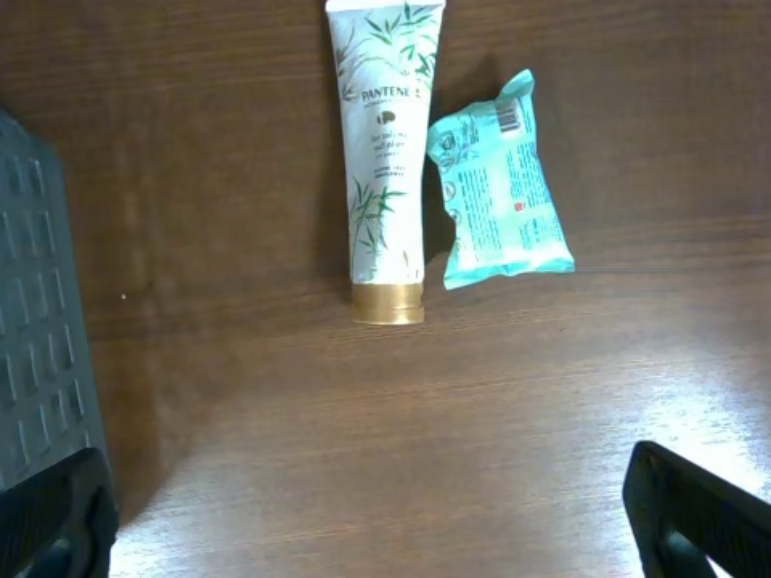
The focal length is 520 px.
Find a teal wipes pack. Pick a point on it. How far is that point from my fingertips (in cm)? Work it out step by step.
Where the fingertips would meet: pixel (367, 474), depth ≈ 9.5 cm
Teal wipes pack: pixel (501, 209), depth ≈ 33.2 cm
Ahead = object depth − fingertip depth = 33.2 − 9.5 = 23.7 cm
Right of the fingertips ≈ 8.3 cm
Down from the fingertips ≈ -8.5 cm
Total distance = √(ahead² + right² + down²) = √(23.7² + 8.3² + (-8.5)²) = 26.5 cm
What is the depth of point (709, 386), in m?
0.393
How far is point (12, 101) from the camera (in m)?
0.357
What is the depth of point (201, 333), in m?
0.384
